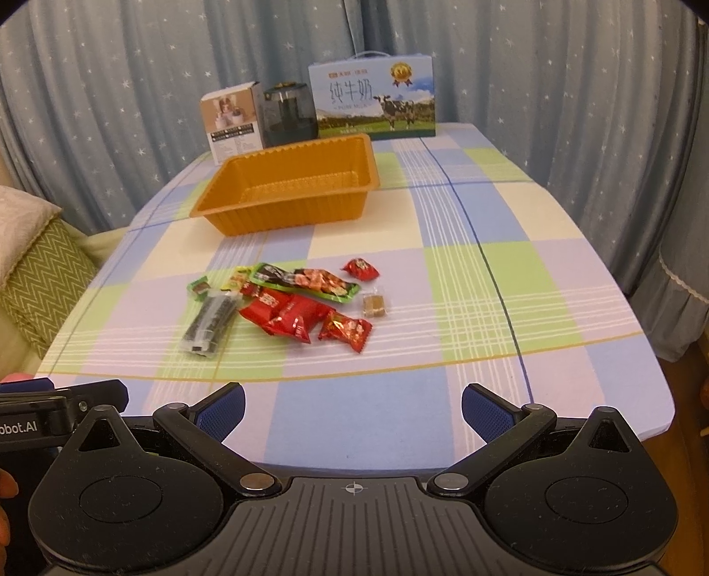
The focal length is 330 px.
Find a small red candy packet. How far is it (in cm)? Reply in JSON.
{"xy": [360, 269], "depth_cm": 36.7}
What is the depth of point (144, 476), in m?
0.051
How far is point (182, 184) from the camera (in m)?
0.693
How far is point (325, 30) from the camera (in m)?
0.629
